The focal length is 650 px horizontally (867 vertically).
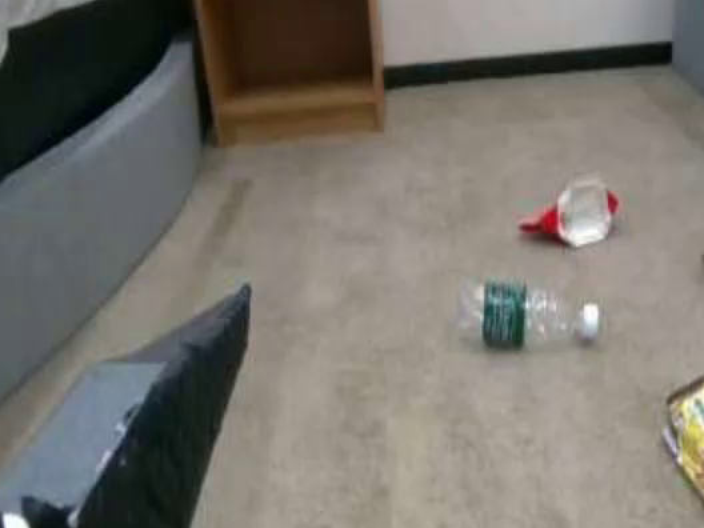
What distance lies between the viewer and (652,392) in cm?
72.3

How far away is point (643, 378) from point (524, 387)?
146 mm

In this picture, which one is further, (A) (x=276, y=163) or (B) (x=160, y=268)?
(A) (x=276, y=163)

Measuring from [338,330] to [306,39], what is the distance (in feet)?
3.39

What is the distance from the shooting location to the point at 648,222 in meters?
1.06

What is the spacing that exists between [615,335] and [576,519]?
285mm

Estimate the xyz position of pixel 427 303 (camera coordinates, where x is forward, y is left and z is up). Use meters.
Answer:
(0.950, -0.113, -0.045)

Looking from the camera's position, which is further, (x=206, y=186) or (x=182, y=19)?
(x=182, y=19)

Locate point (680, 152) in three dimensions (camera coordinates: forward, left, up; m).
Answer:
(1.284, -0.686, 0.176)

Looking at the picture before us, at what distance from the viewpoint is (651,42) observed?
178.1cm

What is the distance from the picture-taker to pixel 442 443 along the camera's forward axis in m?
0.71

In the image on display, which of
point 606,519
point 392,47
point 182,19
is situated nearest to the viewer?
point 606,519

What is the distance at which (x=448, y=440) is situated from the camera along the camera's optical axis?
0.72m

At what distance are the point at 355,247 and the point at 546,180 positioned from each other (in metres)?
0.41

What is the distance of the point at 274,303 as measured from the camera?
1007 mm

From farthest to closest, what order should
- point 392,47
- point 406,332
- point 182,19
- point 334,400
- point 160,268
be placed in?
point 392,47 > point 182,19 > point 160,268 > point 406,332 > point 334,400

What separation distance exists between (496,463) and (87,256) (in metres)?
0.68

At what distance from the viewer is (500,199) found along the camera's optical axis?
120.6cm

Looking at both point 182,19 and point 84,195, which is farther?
point 182,19

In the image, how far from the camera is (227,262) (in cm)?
114.2

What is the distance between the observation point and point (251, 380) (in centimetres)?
85.9

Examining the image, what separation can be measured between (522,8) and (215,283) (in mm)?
1129

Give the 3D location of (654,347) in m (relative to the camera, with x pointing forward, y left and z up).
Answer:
(0.791, -0.391, -0.080)
